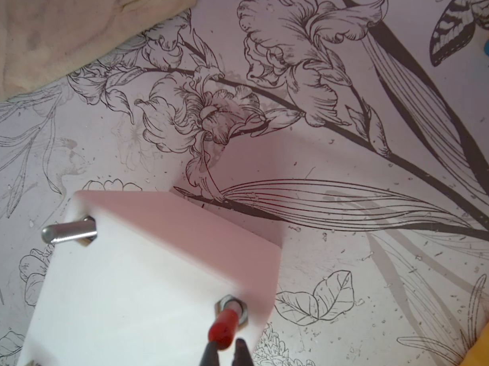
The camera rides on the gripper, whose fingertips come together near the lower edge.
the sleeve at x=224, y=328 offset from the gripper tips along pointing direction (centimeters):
0.7
